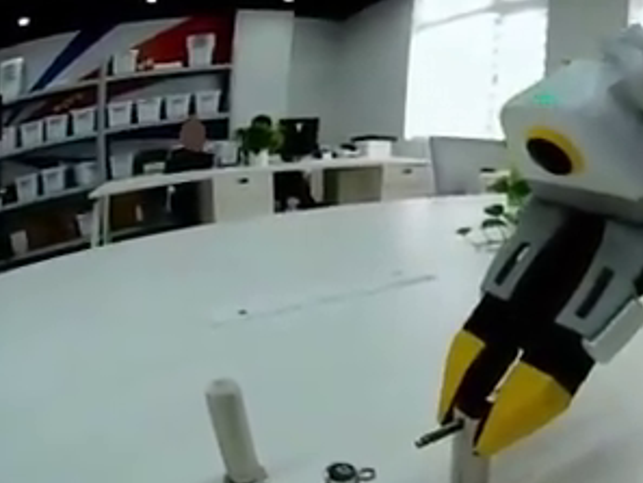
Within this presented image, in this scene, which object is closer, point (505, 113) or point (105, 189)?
point (505, 113)

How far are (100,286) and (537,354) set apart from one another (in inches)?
25.92

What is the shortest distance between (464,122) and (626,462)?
3921mm

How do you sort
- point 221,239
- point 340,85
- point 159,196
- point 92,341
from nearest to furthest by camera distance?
point 92,341 < point 221,239 < point 159,196 < point 340,85

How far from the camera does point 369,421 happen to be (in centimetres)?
29.2

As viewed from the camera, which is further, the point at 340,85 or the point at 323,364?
the point at 340,85

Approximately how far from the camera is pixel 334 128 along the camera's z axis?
6.08 m

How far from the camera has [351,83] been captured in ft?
18.55

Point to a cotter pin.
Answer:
(440, 434)

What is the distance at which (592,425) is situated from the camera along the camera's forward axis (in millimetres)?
253

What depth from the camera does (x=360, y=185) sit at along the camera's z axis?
3.72 metres

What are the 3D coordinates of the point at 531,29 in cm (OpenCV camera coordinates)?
(144.8, -171.4, 301.7)

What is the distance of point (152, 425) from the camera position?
0.30 metres

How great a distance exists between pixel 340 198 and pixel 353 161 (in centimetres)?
48.8

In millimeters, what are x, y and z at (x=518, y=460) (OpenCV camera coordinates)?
(114, 130, 232)

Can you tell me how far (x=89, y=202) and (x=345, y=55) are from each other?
3597 mm

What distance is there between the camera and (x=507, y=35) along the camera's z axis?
3.26 meters

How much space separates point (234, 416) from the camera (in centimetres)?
22.5
